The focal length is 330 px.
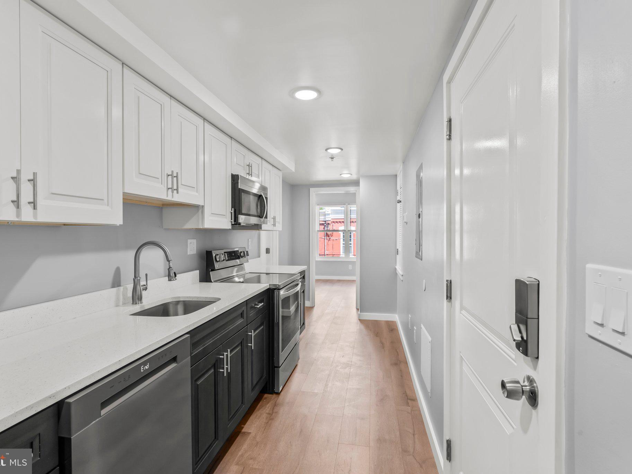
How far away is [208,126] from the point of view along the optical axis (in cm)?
244

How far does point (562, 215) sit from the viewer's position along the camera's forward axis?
0.67 metres

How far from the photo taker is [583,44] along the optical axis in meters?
0.60

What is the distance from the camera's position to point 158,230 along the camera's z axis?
7.70 feet

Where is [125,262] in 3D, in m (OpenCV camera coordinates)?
(-1.17, 0.16, 2.01)

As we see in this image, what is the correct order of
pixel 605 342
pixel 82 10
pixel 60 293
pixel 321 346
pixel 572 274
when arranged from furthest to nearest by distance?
pixel 321 346 → pixel 60 293 → pixel 82 10 → pixel 572 274 → pixel 605 342

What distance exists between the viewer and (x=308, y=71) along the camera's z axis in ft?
6.19

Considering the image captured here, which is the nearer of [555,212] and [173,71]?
[555,212]

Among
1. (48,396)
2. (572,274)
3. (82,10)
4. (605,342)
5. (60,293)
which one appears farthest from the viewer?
(60,293)

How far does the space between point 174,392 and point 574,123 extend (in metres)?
1.60

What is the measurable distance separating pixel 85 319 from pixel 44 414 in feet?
2.78

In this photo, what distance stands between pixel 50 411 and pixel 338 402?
210 centimetres

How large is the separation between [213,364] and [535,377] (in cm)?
153

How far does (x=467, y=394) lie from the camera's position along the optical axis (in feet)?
4.53

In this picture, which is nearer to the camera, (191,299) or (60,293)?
(60,293)

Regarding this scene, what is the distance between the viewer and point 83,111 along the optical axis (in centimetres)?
137

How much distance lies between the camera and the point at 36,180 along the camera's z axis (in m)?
1.17

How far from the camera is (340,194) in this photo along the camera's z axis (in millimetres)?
9209

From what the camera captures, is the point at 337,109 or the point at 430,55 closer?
the point at 430,55

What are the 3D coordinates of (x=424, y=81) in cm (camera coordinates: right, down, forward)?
(66, -95, 203)

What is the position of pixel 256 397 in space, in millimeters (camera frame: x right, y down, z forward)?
(-473, 1271, 2596)

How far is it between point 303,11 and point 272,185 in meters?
2.61

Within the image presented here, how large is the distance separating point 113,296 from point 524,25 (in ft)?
7.09
